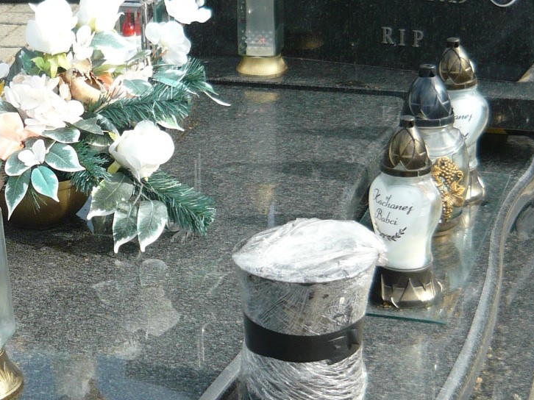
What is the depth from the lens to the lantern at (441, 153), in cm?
259.0
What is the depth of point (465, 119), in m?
2.653
